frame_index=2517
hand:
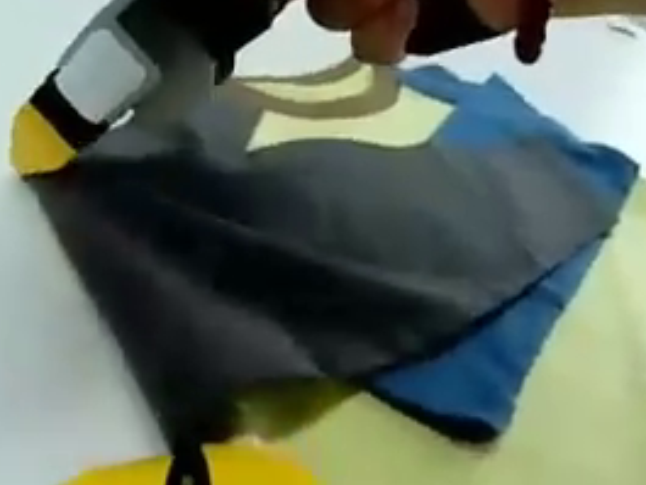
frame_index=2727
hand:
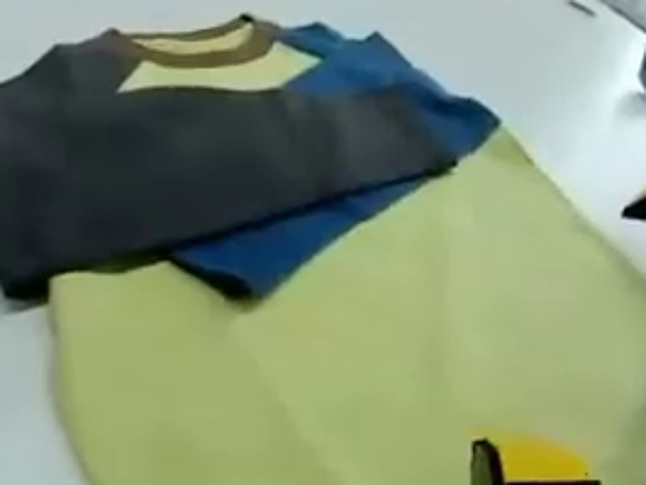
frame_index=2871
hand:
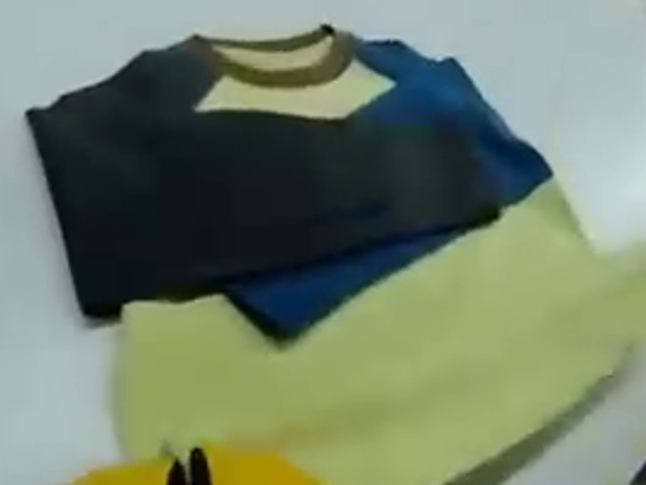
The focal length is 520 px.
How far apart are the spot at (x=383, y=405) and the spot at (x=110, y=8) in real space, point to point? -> Just about 359 mm.
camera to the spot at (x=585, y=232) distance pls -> The spot at (x=585, y=232) sits about 393 mm away.
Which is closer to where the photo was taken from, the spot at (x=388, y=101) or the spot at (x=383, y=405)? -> The spot at (x=383, y=405) is closest.
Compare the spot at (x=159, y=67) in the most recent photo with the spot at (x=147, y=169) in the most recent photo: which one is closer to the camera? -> That's the spot at (x=147, y=169) in the most recent photo.
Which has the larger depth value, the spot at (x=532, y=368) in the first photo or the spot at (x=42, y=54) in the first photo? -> The spot at (x=42, y=54) in the first photo.
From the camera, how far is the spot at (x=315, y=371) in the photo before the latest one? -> Somewhere near 201 mm.
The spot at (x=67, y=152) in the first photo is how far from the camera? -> 178 mm or so.
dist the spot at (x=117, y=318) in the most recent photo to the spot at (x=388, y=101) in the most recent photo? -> About 261 mm, straight-line.
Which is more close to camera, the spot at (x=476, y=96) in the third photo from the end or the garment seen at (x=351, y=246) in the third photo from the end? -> Going with the garment seen at (x=351, y=246) in the third photo from the end.
